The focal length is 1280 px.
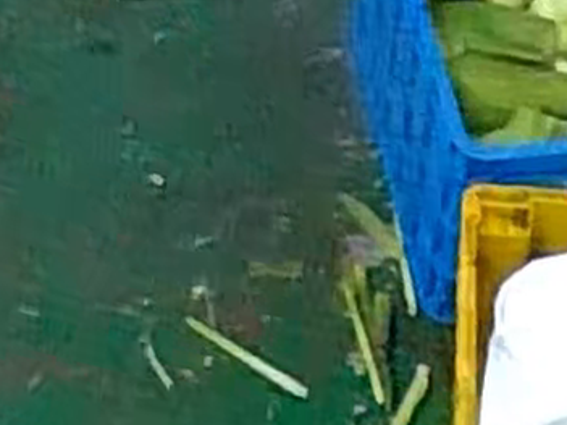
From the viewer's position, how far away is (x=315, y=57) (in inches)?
72.98

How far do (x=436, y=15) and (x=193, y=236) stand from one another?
438 millimetres

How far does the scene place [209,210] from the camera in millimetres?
1737

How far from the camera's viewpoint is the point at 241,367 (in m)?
1.62

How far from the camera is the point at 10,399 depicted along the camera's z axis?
1.60 meters

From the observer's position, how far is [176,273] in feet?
5.52

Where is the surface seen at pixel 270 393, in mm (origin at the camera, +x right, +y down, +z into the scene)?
(-16, 223, 1595)

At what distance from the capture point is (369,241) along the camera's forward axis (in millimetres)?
1698

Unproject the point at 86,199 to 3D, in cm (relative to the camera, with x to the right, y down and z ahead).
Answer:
(-27.2, -1.8, 177.2)

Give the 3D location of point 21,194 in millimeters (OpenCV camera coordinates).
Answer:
(-372, -26, 1832)

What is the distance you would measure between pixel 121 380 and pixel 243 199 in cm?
29.9

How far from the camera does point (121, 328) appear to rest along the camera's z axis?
1.64m

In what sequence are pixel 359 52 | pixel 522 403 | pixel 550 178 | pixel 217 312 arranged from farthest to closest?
pixel 359 52 > pixel 217 312 > pixel 550 178 > pixel 522 403

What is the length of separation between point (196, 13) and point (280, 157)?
0.32 metres

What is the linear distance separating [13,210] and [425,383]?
2.106 ft

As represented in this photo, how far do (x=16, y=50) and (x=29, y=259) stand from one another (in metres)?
0.39

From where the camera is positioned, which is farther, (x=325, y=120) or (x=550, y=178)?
(x=325, y=120)

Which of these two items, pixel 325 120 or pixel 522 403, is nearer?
pixel 522 403

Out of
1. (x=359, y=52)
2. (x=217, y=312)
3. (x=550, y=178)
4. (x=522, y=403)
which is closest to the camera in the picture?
(x=522, y=403)

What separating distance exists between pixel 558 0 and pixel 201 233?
1.859 feet

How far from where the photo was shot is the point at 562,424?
1160 millimetres

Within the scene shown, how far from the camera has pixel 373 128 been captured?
1.81 m
